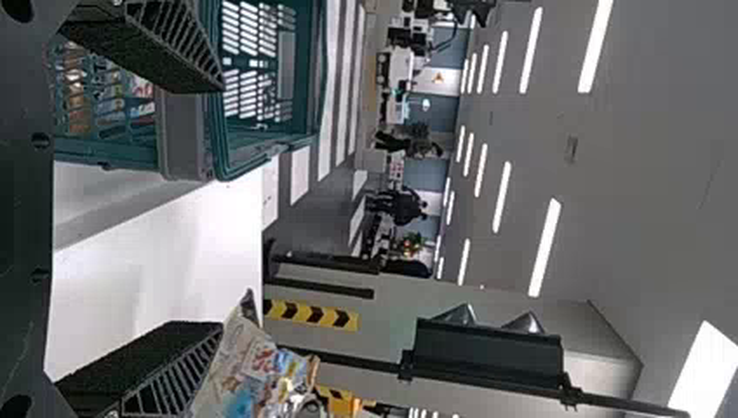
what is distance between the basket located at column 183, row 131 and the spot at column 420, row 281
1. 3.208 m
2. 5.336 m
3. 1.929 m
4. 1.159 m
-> 1
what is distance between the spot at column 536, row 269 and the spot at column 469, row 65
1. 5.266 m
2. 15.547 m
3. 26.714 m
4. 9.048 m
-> 4
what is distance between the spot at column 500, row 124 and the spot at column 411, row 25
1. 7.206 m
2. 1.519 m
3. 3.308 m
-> 3
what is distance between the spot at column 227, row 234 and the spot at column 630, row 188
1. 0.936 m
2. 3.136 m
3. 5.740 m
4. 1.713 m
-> 2
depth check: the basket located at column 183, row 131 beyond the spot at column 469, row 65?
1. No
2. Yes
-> 1
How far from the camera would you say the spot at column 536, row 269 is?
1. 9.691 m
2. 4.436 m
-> 2
